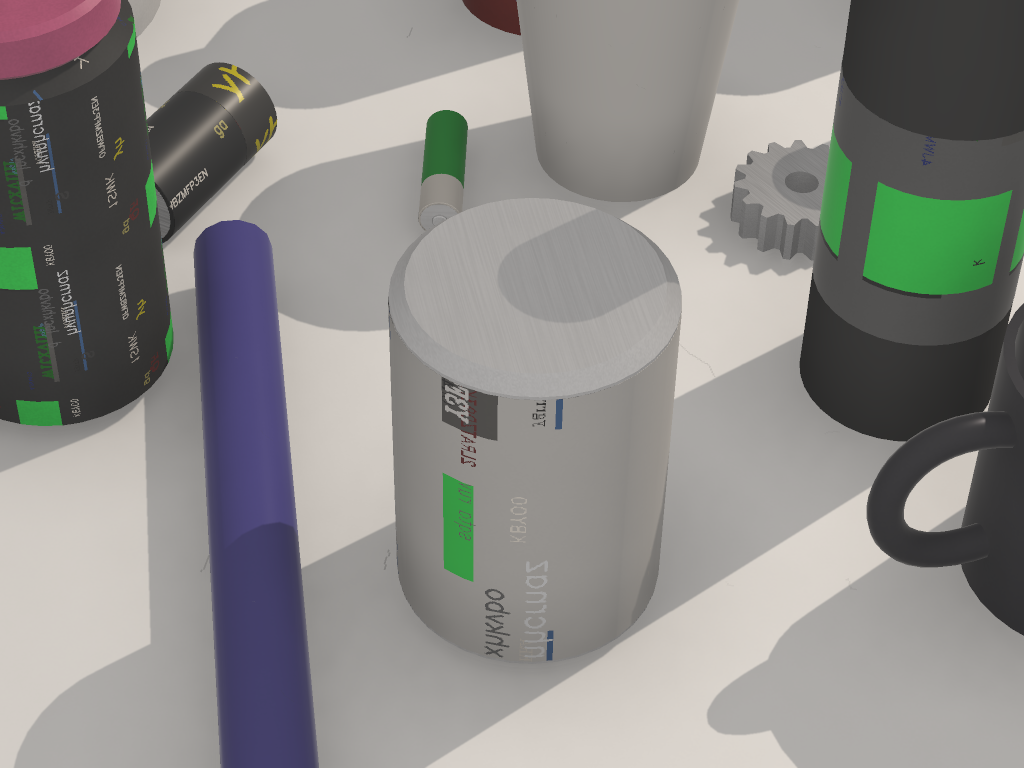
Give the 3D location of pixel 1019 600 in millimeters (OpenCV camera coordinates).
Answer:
(140, 60, 622)

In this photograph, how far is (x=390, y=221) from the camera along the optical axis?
0.752 metres

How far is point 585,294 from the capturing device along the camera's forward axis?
56.4cm

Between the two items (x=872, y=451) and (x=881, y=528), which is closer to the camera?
(x=881, y=528)

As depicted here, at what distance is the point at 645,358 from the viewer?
1.811ft

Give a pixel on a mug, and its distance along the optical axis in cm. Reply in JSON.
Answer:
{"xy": [988, 499], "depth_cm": 61.8}

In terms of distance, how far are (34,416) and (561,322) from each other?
0.194 m

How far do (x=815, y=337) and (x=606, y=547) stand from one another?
0.415 ft

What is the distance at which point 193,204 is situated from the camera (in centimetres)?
73.4

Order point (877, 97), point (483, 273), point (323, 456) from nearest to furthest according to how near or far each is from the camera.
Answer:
point (483, 273), point (877, 97), point (323, 456)

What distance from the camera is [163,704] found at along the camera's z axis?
1.995 ft

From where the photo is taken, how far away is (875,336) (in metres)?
0.657

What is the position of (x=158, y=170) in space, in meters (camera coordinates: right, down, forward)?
(-0.113, -0.068, 0.722)

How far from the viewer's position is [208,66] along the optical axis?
76.2 centimetres

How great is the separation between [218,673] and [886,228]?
8.66 inches

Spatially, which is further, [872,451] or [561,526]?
[872,451]

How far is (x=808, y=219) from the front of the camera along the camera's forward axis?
733mm

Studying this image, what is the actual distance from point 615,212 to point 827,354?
0.366ft
